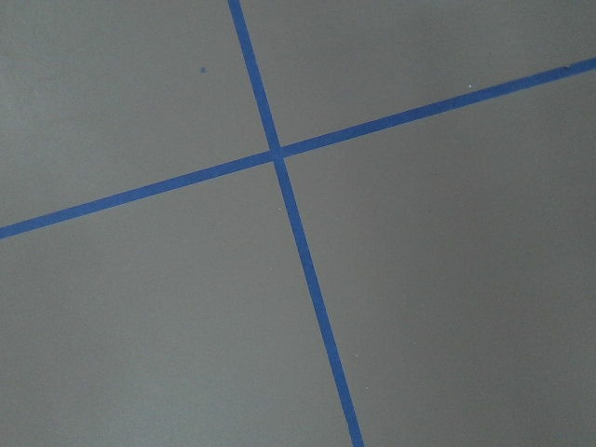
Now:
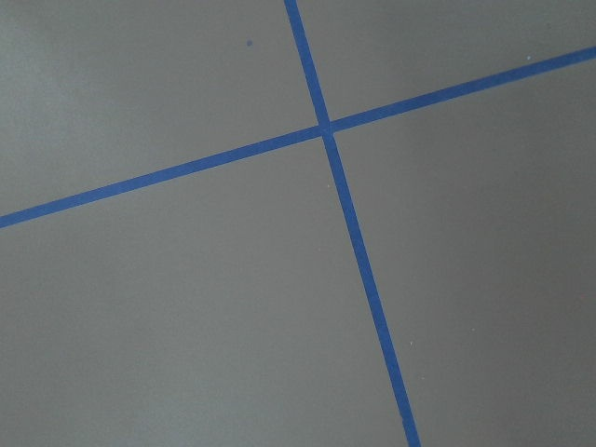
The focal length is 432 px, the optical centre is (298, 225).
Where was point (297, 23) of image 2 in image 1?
[249, 51]
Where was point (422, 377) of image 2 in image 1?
[366, 386]
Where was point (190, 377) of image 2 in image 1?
[151, 387]
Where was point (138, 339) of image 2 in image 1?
[102, 352]
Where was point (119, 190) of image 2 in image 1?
[81, 212]
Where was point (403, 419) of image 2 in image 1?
[349, 424]
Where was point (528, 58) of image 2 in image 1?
[470, 86]
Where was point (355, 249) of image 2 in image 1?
[304, 268]
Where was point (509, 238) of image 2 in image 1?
[448, 258]
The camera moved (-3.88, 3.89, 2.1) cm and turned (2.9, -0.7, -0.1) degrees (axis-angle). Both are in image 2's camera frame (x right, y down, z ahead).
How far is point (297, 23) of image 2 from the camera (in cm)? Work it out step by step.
Match in image 1: (249, 51)
Lens distortion: small
With the camera's turn undone = (249, 51) rotated by (-2.9, 0.7, 0.1) degrees = (255, 76)
Shift in y = 76 - 23 = 53 px
Pixels from centre = 76 - 225 = -149 px
Depth = (focal length * move down - pixels from centre * move ahead) / shift = (432 * 3.89 - (-149) * 2.1) / 53 = (1680.48 - (-312.9)) / 53 = 1993.38 / 53 = 37.6 cm
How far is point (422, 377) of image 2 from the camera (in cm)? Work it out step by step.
Match in image 1: (366, 386)
Lens distortion: small
With the camera's turn undone = (366, 386) rotated by (-2.9, 0.7, 0.1) degrees = (373, 412)
Shift in x = 373 - 422 = -49 px
Pixels from centre = 373 - 298 = 75 px
Depth = (focal length * move right - pixels from centre * move ahead) / shift = (432 * (-3.88) - 75 * 2.1) / (-49) = (-1676.16 - 157.5) / (-49) = -1833.66 / (-49) = 37.4 cm
